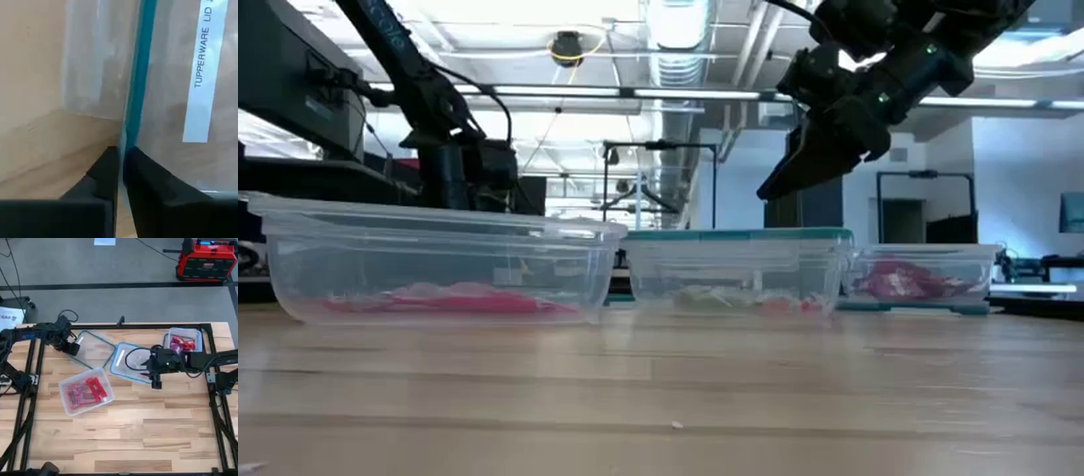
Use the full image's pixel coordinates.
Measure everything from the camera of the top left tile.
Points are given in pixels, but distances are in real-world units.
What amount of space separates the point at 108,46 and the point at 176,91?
36 mm

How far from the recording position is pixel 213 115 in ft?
0.33

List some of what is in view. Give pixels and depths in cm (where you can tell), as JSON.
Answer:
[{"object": "clear flat lid", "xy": [138, 79]}, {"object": "white strip label", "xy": [204, 66], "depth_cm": 9.5}]

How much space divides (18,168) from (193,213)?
0.08 metres

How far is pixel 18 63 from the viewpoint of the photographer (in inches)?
3.38

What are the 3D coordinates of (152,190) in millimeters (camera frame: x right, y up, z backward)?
(10, -22, -65)

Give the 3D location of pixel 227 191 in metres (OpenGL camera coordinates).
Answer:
(0.055, -0.037, -0.113)

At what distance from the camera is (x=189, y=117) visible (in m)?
0.10

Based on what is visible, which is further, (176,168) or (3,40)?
(176,168)

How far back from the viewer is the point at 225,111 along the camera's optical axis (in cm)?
10.1

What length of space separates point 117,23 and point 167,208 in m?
0.07

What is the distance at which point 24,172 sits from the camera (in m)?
0.10

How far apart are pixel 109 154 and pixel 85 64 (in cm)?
4.0

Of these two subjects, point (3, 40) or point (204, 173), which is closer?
point (3, 40)

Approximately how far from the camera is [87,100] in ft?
0.31

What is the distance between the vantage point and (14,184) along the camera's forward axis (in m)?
0.10

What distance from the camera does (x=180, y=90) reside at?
0.318 feet
